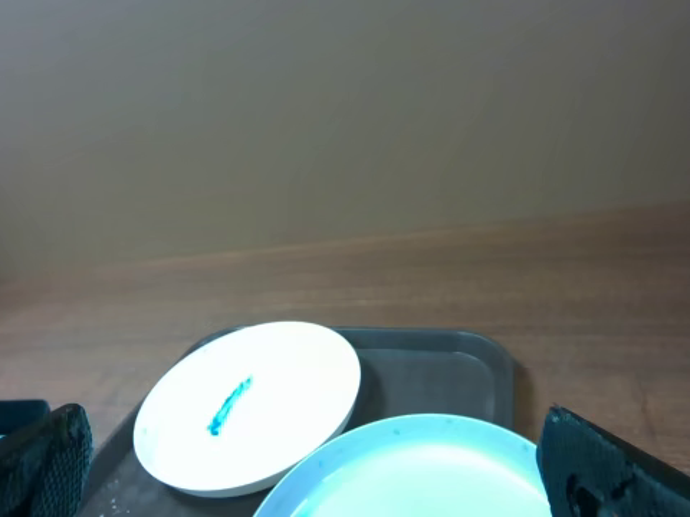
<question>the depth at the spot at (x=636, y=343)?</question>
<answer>The distance between the camera and the spot at (x=636, y=343) comes out to 367 mm.</answer>
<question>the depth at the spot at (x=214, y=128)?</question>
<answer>The distance between the camera and the spot at (x=214, y=128) comes out to 617 mm.</answer>
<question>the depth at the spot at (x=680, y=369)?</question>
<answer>The distance between the camera and the spot at (x=680, y=369) comes out to 336 mm.</answer>
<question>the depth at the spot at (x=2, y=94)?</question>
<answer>The distance between the camera and the spot at (x=2, y=94) comes out to 662 mm.</answer>
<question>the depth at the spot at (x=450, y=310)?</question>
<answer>The distance between the camera and the spot at (x=450, y=310) comes out to 453 mm.</answer>
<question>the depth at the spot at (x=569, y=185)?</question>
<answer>The distance between the camera and the spot at (x=569, y=185) comes out to 555 mm.</answer>
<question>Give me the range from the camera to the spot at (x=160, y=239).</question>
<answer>The spot at (x=160, y=239) has a depth from the camera of 728 mm.</answer>
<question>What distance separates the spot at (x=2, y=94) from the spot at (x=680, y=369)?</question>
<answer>The spot at (x=2, y=94) and the spot at (x=680, y=369) sit about 877 mm from each other.</answer>
